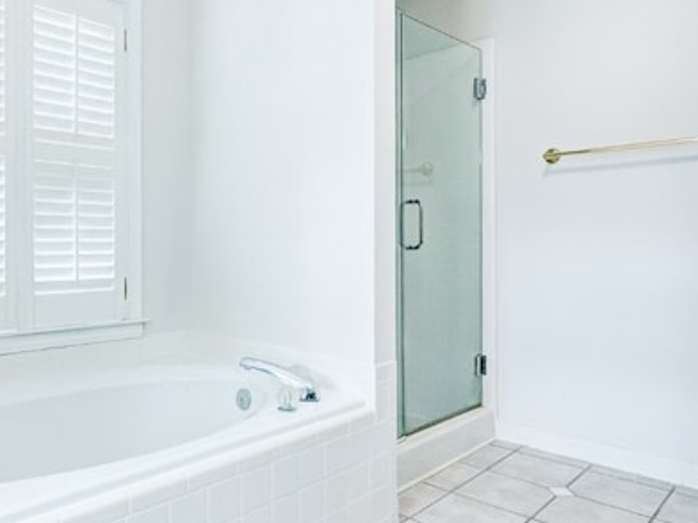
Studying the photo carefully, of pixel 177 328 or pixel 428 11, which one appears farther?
pixel 428 11

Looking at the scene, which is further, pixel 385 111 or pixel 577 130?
pixel 577 130

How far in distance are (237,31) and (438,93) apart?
973mm

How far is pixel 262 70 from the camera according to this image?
7.48 ft

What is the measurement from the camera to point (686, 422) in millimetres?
2496

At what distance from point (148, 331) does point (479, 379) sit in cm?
167

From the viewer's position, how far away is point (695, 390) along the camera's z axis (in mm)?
2478

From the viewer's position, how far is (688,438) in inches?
98.2

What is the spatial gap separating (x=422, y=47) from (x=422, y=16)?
2.72ft

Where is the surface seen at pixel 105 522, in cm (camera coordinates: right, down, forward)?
(-51, 55, 113)

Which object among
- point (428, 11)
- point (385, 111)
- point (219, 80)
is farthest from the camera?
point (428, 11)

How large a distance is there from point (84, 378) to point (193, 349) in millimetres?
621

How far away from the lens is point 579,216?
108 inches

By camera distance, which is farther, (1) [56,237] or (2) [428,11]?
(2) [428,11]

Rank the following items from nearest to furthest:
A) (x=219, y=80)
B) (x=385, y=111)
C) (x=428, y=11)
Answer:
(x=385, y=111), (x=219, y=80), (x=428, y=11)

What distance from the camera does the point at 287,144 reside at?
2.20 m

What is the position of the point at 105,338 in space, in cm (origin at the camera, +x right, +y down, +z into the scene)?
(-105, 33, 231)

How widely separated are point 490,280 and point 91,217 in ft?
6.42

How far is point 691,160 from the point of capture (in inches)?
97.0

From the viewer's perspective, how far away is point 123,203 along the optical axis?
2.35 metres

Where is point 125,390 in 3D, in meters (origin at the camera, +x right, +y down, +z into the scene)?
(-0.86, 0.50, 2.07)

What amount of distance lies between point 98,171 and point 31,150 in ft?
0.95

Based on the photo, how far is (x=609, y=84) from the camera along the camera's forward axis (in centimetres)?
264
